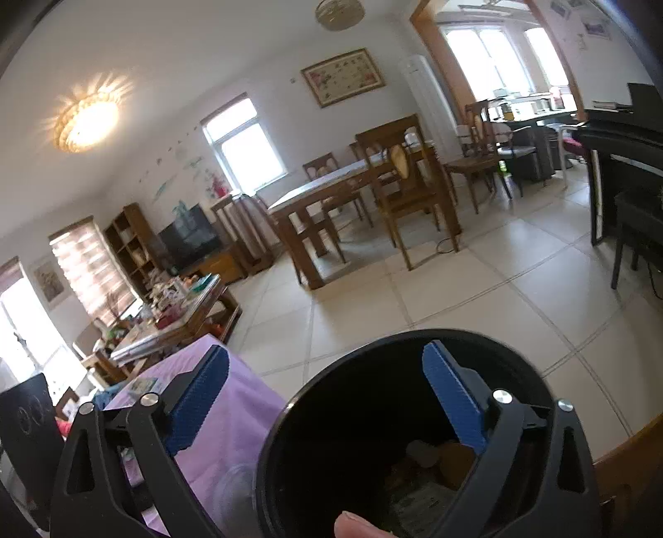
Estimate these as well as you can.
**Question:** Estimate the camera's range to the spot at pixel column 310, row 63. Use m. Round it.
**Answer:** 2.45 m

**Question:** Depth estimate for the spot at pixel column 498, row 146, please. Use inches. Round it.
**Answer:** 69 in

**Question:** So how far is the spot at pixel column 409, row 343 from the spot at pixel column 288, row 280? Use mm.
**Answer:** 2361 mm

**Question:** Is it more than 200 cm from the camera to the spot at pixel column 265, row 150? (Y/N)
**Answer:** Y

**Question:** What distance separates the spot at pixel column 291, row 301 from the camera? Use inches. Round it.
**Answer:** 84 in

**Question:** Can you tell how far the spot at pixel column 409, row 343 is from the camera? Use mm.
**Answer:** 252 mm

